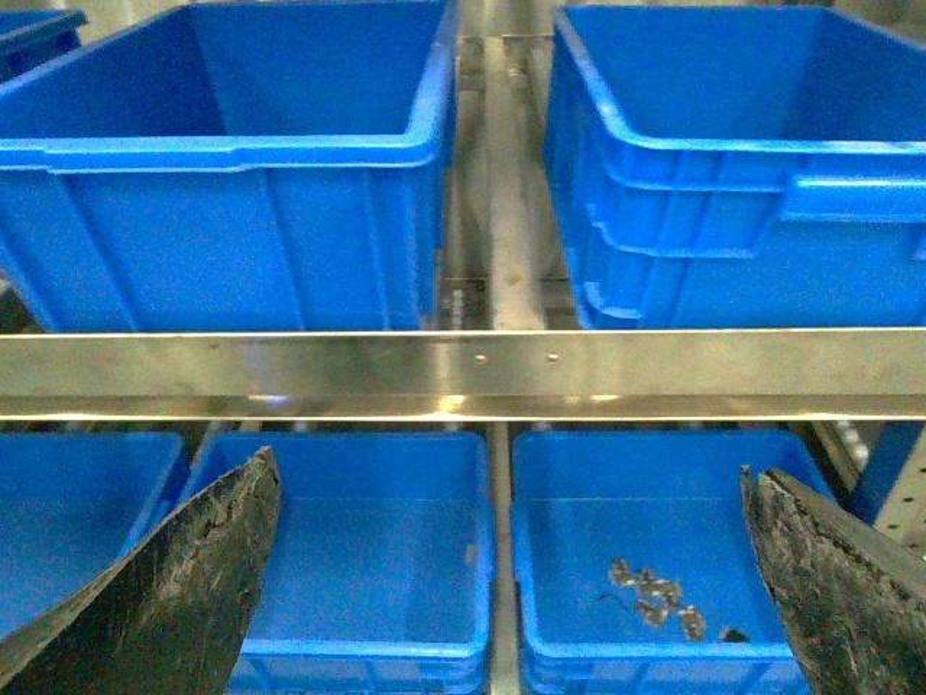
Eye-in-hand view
(1) Looking at the picture, is the blue plastic bin located at [734, 151] down or up from the metal rack located at [770, 368]? Just say which.
a) up
b) down
Solution: a
(2) Image-frame direction for moving the metal rack located at [770, 368] into line with the gripper: left or right?
a) left
b) right
Solution: a
(3) Quick check: is the blue plastic bin located at [734, 151] left or right of the hand in the frame?
a) left
b) right
Solution: b
